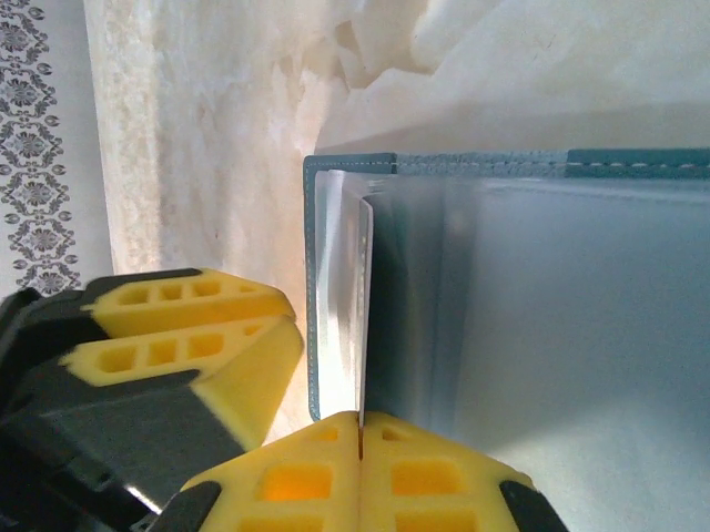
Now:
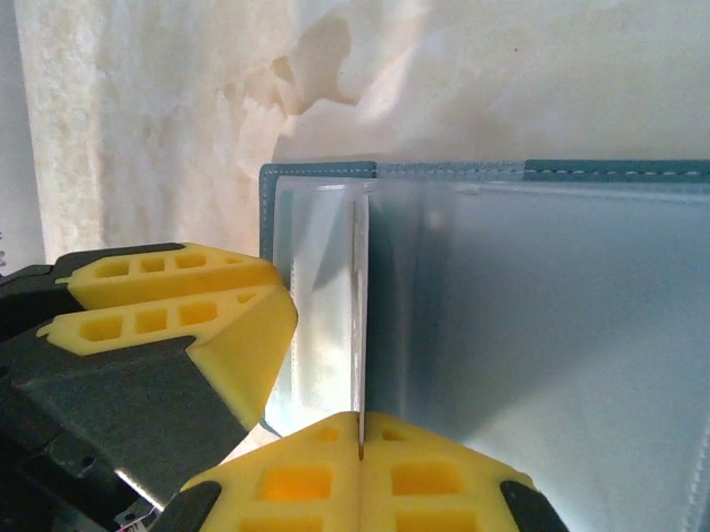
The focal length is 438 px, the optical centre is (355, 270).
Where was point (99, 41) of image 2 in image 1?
[156, 20]
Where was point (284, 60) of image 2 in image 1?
[348, 25]
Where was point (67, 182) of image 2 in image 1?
[129, 164]
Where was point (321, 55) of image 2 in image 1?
[391, 17]
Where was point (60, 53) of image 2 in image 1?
[121, 36]
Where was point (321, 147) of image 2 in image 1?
[388, 125]
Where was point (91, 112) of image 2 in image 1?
[149, 94]
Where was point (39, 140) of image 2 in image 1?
[104, 123]
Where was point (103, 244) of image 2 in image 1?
[161, 226]
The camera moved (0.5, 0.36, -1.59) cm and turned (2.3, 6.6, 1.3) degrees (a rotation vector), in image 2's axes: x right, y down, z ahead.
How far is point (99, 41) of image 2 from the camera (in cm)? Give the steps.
Match in image 1: (156, 20)
Lens distortion: small
Without the rotation = (156, 20) rotated by (-2.3, -6.6, -1.3) degrees = (91, 33)
Shift in x = 91 - 99 = -8 px, too small to triangulate
Estimated depth ≈ 28.5 cm
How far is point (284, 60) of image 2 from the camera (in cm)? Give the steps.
Match in image 1: (348, 25)
Lens distortion: small
Without the rotation = (348, 25) rotated by (-2.3, -6.6, -1.3) degrees = (293, 46)
Shift in y = 46 - 60 = -14 px
Pixels from centre = 46 - 270 = -224 px
Depth = (focal length × move down - pixels from centre × move ahead) / shift = (438 × 0.36 - (-224) × (-1.59)) / (-14) = (157.68 - 356.16) / (-14) = -198.48 / (-14) = 14.2 cm
